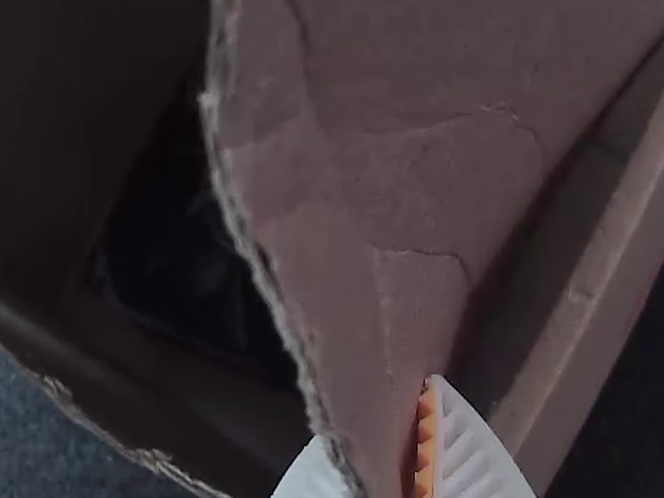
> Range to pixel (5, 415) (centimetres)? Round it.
Approx. 24 cm
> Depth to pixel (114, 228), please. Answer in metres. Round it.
Approx. 0.25 m
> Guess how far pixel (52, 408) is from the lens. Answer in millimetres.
Approx. 235 mm
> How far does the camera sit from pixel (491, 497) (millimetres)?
Approx. 113 mm
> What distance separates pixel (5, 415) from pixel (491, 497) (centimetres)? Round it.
Approx. 19 cm
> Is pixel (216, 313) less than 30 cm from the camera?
Yep
